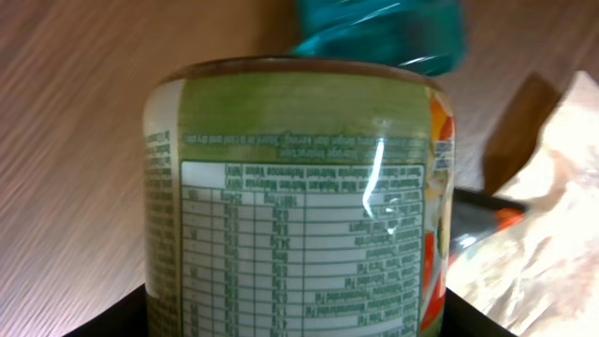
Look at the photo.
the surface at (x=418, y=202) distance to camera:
2in.
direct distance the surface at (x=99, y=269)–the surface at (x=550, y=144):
11in.
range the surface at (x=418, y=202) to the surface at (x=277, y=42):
5in.
